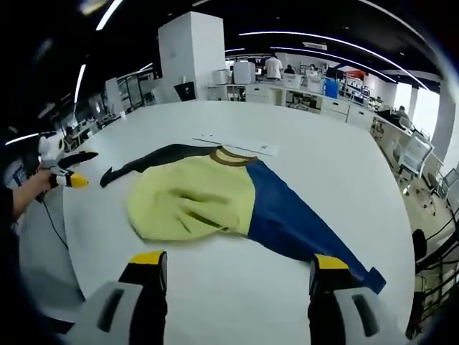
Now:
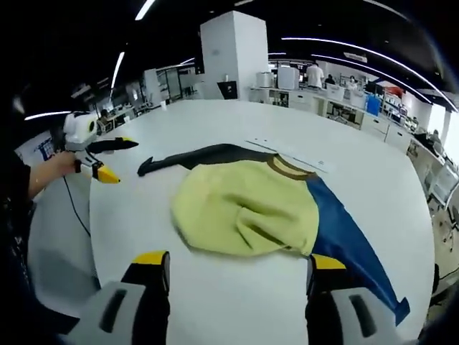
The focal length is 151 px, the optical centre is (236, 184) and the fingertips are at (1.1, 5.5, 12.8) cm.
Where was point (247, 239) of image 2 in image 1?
[186, 225]
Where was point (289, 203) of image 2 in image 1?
[227, 189]
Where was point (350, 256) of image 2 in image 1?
[293, 232]
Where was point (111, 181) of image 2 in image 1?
[82, 184]
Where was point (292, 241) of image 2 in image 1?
[227, 222]
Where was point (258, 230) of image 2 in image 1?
[197, 216]
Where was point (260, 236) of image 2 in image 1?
[199, 221]
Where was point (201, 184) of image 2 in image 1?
[150, 184]
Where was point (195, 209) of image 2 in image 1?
[145, 206]
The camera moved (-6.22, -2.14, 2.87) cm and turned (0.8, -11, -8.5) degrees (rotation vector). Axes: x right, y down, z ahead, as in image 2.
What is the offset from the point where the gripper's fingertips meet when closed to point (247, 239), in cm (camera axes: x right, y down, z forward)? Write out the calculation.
In image 1: (186, 225)
Lens distortion: too large to triangulate
Depth by eye: about 21.5 cm
Right of the camera: about 1.6 cm
Down from the camera: about 8.2 cm
From the fingertips = (right, down, depth) - fingertips = (1.6, 8.2, 21.5) - (1.1, 5.5, 12.8) = (0.5, 2.7, 8.7) cm
Between the fingers? no
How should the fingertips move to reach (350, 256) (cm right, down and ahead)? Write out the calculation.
In image 1: (293, 232)
Lens distortion: too large to triangulate
Depth by eye: about 17.1 cm
Right of the camera: about 18.3 cm
Down from the camera: about 11.6 cm
From the fingertips = (right, down, depth) - fingertips = (18.3, 11.6, 17.1) - (1.1, 5.5, 12.8) = (17.2, 6.1, 4.3) cm
Between the fingers? no
